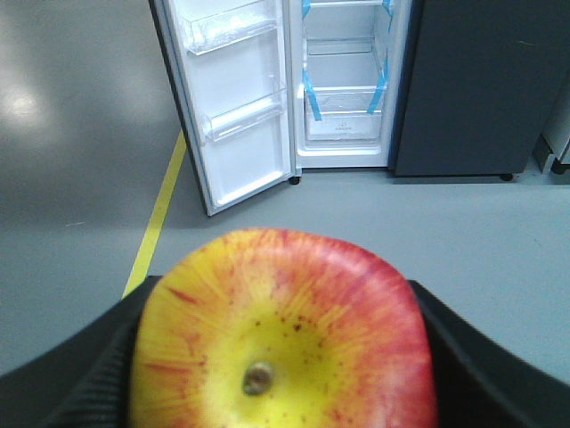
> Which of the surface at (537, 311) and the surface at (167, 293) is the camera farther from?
surface at (537, 311)
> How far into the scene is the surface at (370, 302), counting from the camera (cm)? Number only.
9
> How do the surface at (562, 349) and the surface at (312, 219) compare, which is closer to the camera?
surface at (562, 349)
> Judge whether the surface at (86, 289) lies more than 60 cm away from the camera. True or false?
True.
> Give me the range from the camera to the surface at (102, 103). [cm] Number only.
228
